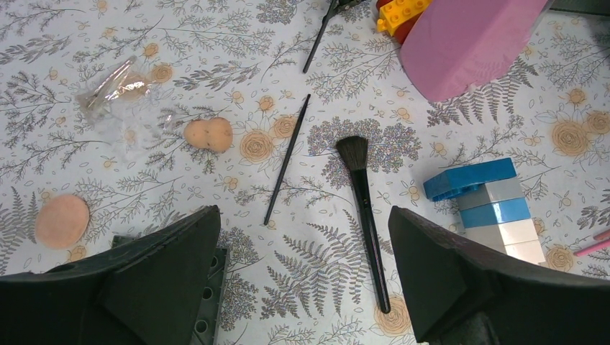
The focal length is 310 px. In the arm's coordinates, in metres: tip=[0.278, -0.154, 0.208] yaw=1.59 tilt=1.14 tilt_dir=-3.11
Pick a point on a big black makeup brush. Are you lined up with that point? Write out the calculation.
Big black makeup brush: at (352, 146)
Where the gripper would land if it went straight down: (307, 240)
Error right in the image: about 0.050 m
Error up in the image: about 0.102 m
Image right, in the arm's axes = (cos(yaw), sin(yaw)) = (cos(1.59), sin(1.59)) = (-0.019, 1.000)
Image up, in the arm's axes = (-sin(yaw), cos(yaw)) = (-1.000, -0.019)
Move = error right * image right + error up * image up = 0.050 * (-0.019, 1.000) + 0.102 * (-1.000, -0.019) = (-0.103, 0.048) m
Target = tip + move = (0.278, -0.154) + (-0.103, 0.048) = (0.175, -0.106) m
Distance to move = sqrt((-0.103)^2 + 0.048^2) = 0.114 m
Lined up (within 0.02 m)? 0.114 >= 0.02, so no
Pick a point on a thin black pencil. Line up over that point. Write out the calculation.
Thin black pencil: at (301, 115)
Where the gripper would land if it went straight down: (307, 240)
Error right in the image: about -0.007 m
Error up in the image: about 0.147 m
Image right, in the arm's axes = (cos(yaw), sin(yaw)) = (cos(1.59), sin(1.59)) = (-0.019, 1.000)
Image up, in the arm's axes = (-sin(yaw), cos(yaw)) = (-1.000, -0.019)
Move = error right * image right + error up * image up = -0.007 * (-0.019, 1.000) + 0.147 * (-1.000, -0.019) = (-0.147, -0.010) m
Target = tip + move = (0.278, -0.154) + (-0.147, -0.010) = (0.131, -0.164) m
Distance to move = sqrt((-0.147)^2 + (-0.010)^2) = 0.147 m
Lined up already (within 0.02 m)? 0.147 >= 0.02, so no
